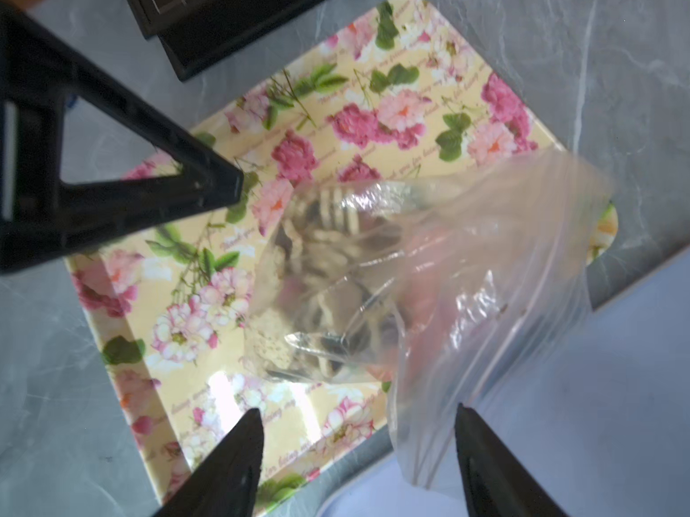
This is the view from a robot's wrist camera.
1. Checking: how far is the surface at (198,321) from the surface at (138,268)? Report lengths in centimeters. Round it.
Approx. 6 centimeters.
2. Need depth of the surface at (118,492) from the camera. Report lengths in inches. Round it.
Approx. 7 inches.
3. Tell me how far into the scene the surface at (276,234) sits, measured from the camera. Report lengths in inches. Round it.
Approx. 6 inches.
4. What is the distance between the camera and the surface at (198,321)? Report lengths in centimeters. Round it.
Approx. 20 centimeters.
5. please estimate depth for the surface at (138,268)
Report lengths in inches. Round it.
Approx. 8 inches.
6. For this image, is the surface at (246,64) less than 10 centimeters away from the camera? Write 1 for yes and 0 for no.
0
